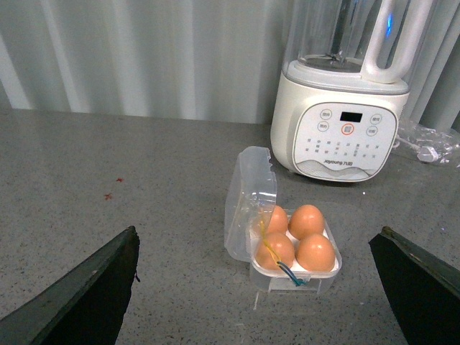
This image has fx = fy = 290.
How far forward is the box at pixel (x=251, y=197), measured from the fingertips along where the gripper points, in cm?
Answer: approx. 14.0cm
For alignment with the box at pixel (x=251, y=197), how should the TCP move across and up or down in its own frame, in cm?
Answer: 1.2cm to the right; 7.8cm down
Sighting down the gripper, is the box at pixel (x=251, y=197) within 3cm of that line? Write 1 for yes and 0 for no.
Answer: 0
